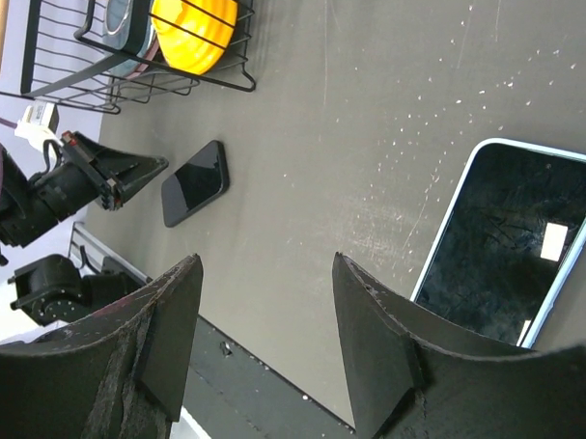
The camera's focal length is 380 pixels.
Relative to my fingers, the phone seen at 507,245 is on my right.
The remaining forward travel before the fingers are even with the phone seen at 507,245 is 5.1 cm.
